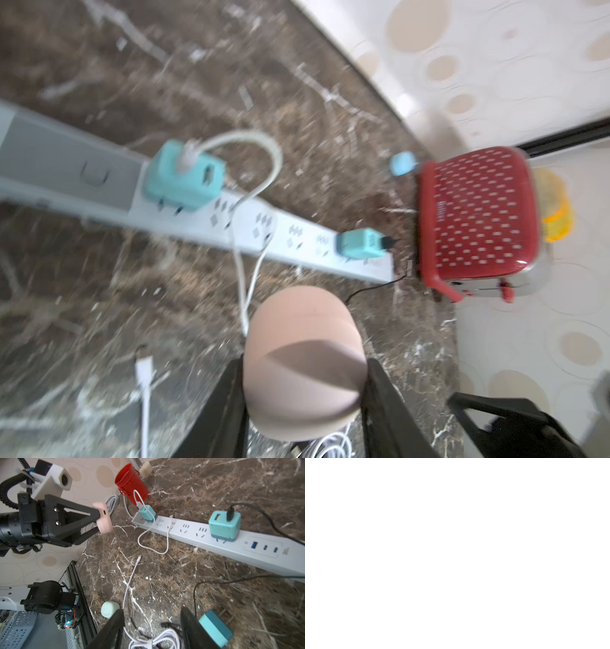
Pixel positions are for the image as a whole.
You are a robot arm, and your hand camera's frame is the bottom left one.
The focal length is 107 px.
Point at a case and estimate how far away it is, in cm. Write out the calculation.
Pixel: (102, 517)
Edge pixels: (99, 502), (106, 533)
Span in the image = sqrt((106 - 99)^2 + (533 - 502)^2) = 32 px
Real span ≈ 5.9 cm
Distance = focal length * real span / span in the image = 107 * 5.9 / 32 = 19.7 cm
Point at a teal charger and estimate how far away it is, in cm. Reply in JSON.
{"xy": [147, 513], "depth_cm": 30.6}
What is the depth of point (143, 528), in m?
0.39
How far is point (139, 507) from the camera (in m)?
0.31
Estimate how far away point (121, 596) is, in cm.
33.1
